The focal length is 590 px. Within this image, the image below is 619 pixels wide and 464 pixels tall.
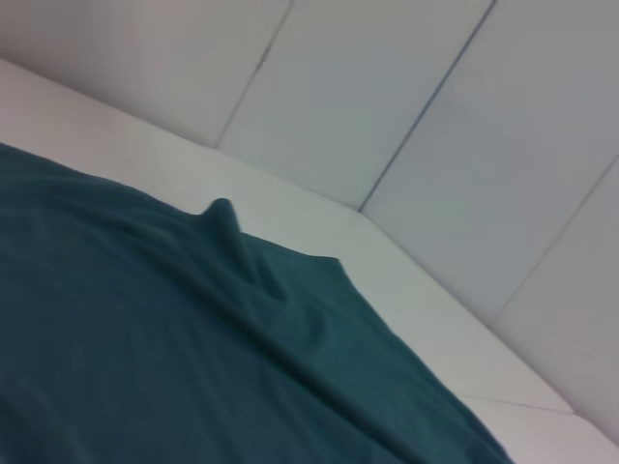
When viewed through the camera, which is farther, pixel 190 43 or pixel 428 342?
pixel 190 43

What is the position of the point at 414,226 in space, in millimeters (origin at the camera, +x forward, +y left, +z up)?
(1173, -222, 19)

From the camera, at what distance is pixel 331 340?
563mm

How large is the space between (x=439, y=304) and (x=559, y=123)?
0.373 meters

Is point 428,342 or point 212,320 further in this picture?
point 428,342

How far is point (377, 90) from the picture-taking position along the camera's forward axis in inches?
44.26

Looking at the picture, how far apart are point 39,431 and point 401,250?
94.6 cm

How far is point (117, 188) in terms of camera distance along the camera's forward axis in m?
0.575

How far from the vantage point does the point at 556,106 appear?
1015 mm

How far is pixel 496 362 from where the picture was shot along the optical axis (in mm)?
845

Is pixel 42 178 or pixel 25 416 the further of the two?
pixel 42 178

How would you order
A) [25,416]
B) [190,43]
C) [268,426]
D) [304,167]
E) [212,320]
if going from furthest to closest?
[304,167]
[190,43]
[212,320]
[268,426]
[25,416]

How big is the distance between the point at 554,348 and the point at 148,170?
0.664 metres

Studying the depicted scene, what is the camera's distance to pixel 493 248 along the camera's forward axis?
1.040 m

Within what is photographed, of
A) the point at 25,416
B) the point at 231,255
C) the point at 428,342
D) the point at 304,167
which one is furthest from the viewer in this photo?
the point at 304,167

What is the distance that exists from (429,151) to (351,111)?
0.614 ft

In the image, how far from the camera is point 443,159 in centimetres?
116.0

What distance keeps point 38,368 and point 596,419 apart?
0.800m

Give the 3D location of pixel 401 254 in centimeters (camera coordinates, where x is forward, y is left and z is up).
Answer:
(113.5, -19.0, -3.6)

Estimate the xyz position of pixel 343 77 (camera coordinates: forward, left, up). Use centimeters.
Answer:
(107.1, -7.4, 28.8)

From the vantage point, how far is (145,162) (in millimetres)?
745

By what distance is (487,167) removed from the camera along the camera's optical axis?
1.087 meters

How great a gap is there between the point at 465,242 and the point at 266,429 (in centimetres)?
77.9
